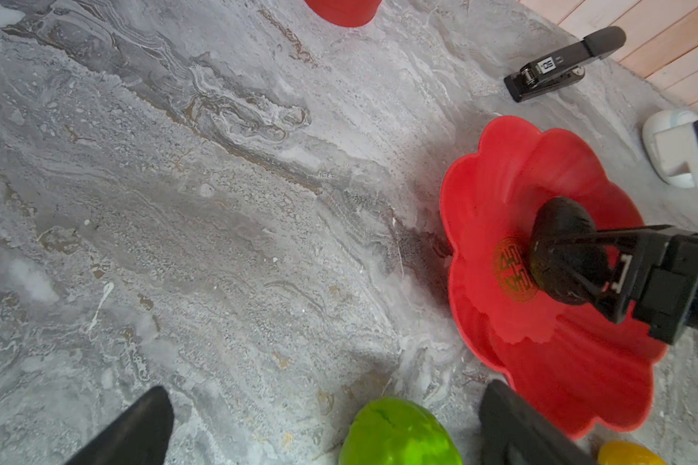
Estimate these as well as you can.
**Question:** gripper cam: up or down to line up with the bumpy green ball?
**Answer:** Down

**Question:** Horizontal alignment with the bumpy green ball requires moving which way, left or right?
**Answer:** Right

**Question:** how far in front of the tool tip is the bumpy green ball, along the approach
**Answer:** 1.7 in

